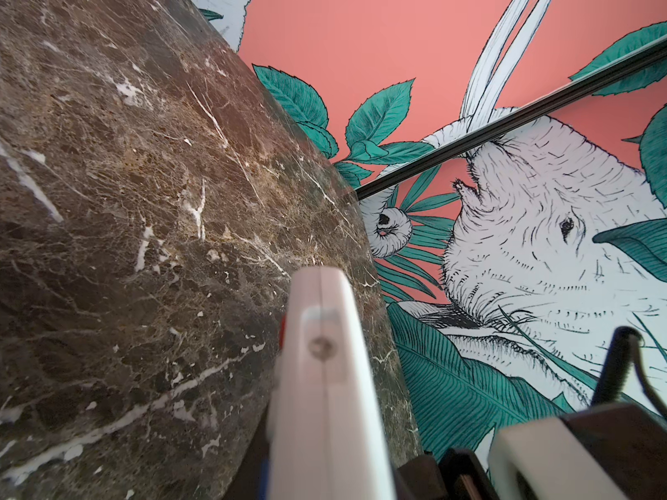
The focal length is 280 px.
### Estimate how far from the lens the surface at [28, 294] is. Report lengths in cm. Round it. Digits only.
14

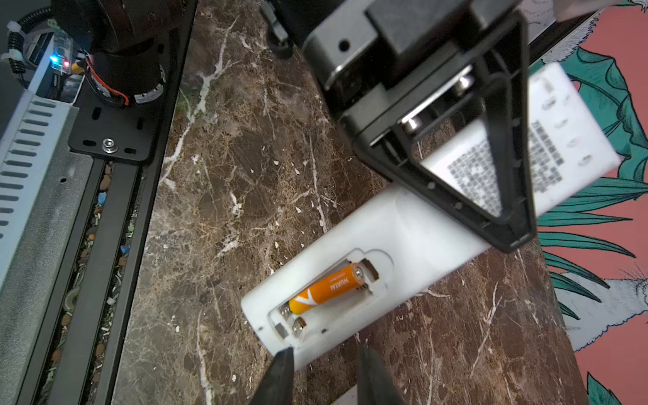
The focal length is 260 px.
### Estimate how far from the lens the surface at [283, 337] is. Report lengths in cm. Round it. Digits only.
13

